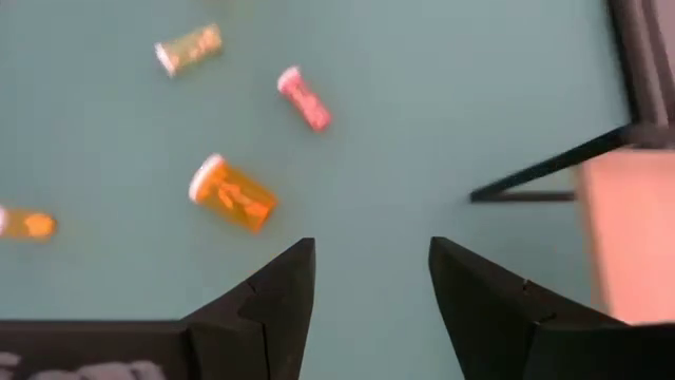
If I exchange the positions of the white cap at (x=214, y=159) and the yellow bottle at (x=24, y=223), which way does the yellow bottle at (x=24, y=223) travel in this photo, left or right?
right
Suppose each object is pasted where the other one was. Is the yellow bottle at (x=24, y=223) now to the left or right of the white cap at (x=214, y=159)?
right
